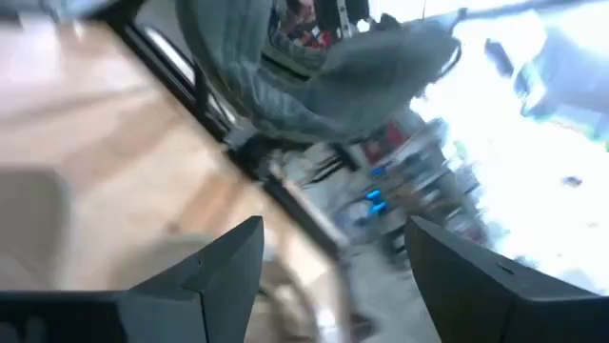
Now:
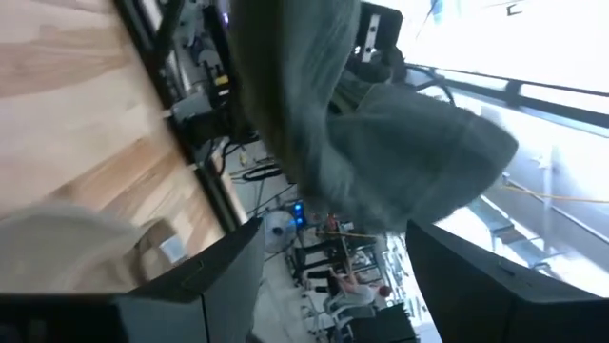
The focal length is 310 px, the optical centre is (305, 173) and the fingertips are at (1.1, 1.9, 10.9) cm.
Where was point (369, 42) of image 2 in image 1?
[344, 20]
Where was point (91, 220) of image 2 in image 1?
[201, 241]
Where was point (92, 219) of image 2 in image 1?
[201, 240]
